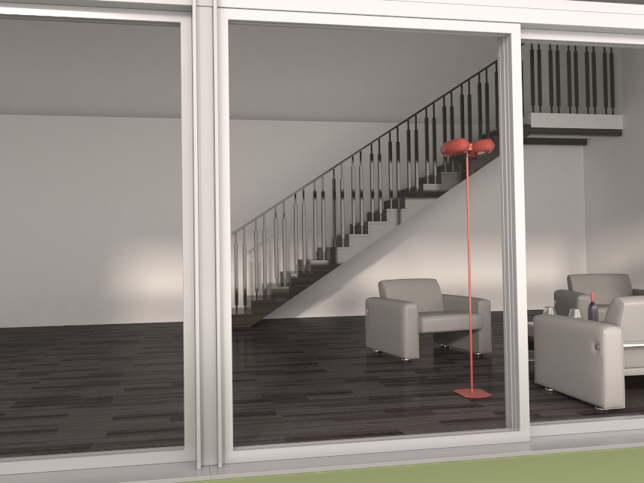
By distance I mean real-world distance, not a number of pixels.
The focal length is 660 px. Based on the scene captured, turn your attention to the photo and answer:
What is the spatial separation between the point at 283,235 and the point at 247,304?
3.92 ft

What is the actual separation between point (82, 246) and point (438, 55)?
6.81 m

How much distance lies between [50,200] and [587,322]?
24.9ft

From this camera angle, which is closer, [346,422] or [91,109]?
[346,422]

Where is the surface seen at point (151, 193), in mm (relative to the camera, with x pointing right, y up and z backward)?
(-2504, 697, -9656)

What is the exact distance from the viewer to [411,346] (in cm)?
606

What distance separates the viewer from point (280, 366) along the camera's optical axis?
19.4 ft

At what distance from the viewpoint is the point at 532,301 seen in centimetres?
1091

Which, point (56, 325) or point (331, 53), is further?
point (331, 53)

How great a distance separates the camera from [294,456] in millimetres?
3249

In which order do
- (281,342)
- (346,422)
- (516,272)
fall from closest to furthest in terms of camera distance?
1. (516,272)
2. (346,422)
3. (281,342)

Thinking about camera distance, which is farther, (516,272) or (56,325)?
(56,325)

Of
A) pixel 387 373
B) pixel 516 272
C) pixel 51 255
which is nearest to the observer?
pixel 516 272

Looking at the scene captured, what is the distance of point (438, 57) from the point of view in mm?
11695

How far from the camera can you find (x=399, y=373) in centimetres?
552

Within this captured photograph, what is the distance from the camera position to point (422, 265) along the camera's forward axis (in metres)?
10.5

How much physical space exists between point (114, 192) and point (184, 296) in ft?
22.4

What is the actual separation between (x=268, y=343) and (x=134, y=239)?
10.9 ft

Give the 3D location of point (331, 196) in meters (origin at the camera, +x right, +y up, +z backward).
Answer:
(0.15, 0.69, -10.23)

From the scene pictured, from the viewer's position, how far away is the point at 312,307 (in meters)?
10.1

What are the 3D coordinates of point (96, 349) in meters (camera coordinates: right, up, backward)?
(-2.40, -1.15, -7.02)

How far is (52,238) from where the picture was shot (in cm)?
936

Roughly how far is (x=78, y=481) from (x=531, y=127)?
8520mm
